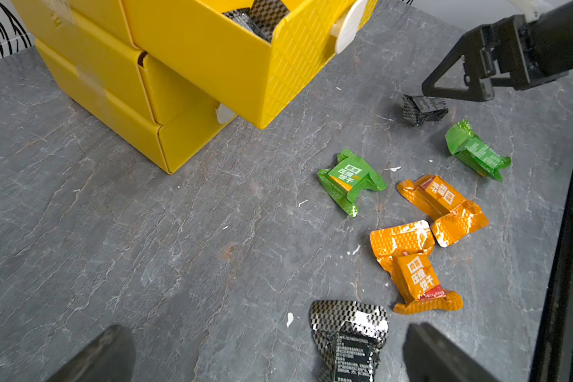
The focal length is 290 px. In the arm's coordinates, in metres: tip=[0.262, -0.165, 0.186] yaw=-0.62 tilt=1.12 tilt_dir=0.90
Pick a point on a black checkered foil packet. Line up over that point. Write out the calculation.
Black checkered foil packet: pixel (350, 328)
Spot straight below the gripper: (246, 379)
Gap right in the picture ≈ 0.090 m
Gap up in the picture ≈ 0.035 m
Picture right, in the arm's axes = (cos(yaw), sin(yaw)) = (cos(-0.62), sin(-0.62)) = (0.814, -0.581)
Picture up, in the arm's axes = (-sin(yaw), cos(yaw)) = (0.581, 0.814)
Move = gap right · picture right + gap up · picture up = 0.090 · (0.814, -0.581) + 0.035 · (0.581, 0.814) = (0.094, -0.024) m
Target = tip + move = (0.262, -0.165) + (0.094, -0.024) = (0.356, -0.189) m
Length of the move = √(0.094² + (-0.024)²) = 0.097 m
Lined up already (within 0.02 m)? 0.097 ≥ 0.02, so no
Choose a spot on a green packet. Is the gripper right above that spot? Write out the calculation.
Green packet: pixel (467, 146)
Spot straight below the gripper: (246, 379)
Gap right in the picture ≈ 0.282 m
Gap up in the picture ≈ 0.238 m
Picture right, in the arm's axes = (cos(yaw), sin(yaw)) = (cos(-0.62), sin(-0.62)) = (0.814, -0.581)
Picture up, in the arm's axes = (-sin(yaw), cos(yaw)) = (0.581, 0.814)
Move = gap right · picture right + gap up · picture up = 0.282 · (0.814, -0.581) + 0.238 · (0.581, 0.814) = (0.368, 0.030) m
Target = tip + move = (0.262, -0.165) + (0.368, 0.030) = (0.630, -0.135) m
Length of the move = √(0.368² + 0.030²) = 0.369 m
Lined up (within 0.02 m)? 0.369 ≥ 0.02, so no
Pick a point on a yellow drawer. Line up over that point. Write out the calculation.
Yellow drawer: pixel (172, 142)
Spot straight below the gripper: (246, 379)
Gap right in the picture ≈ -0.084 m
Gap up in the picture ≈ 0.187 m
Picture right, in the arm's axes = (cos(yaw), sin(yaw)) = (cos(-0.62), sin(-0.62)) = (0.814, -0.581)
Picture up, in the arm's axes = (-sin(yaw), cos(yaw)) = (0.581, 0.814)
Move = gap right · picture right + gap up · picture up = -0.084 · (0.814, -0.581) + 0.187 · (0.581, 0.814) = (0.040, 0.201) m
Target = tip + move = (0.262, -0.165) + (0.040, 0.201) = (0.302, 0.036) m
Length of the move = √(0.040² + 0.201²) = 0.205 m
Lined up already (within 0.02 m)? 0.205 ≥ 0.02, so no
